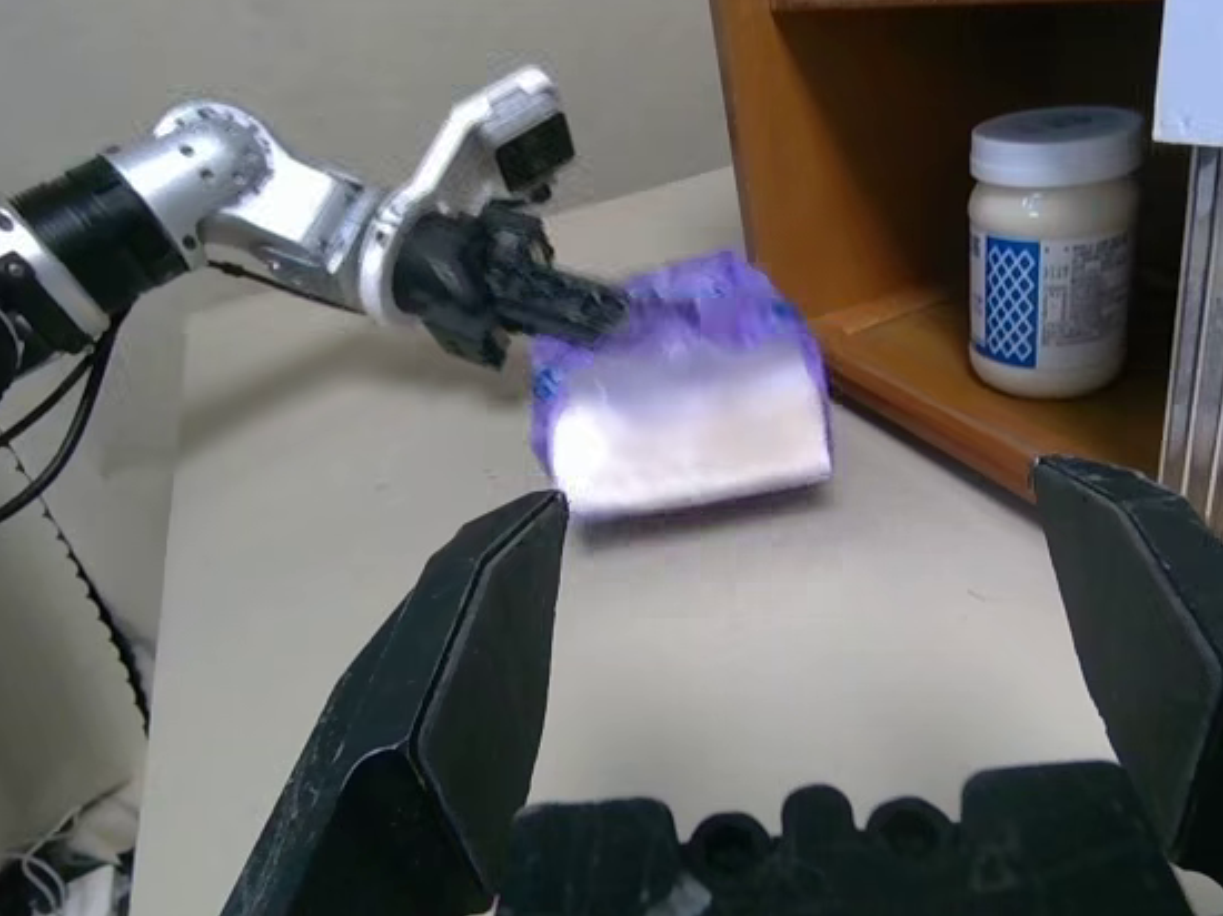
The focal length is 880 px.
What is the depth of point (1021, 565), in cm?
25.0
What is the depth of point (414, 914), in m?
0.069
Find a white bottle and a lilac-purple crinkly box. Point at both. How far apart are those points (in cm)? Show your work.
White bottle: at (1052, 196), depth ≈ 25.6 cm
Lilac-purple crinkly box: at (697, 405), depth ≈ 26.6 cm
Gap across the image ≈ 12.2 cm
Depth gap = 26.6 - 25.6 = 1.0 cm
Total distance = sqrt(gap across the image^2 + depth gap^2) = sqrt(12.2^2 + 1.0^2) = 12.2 cm
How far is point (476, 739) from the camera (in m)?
0.074
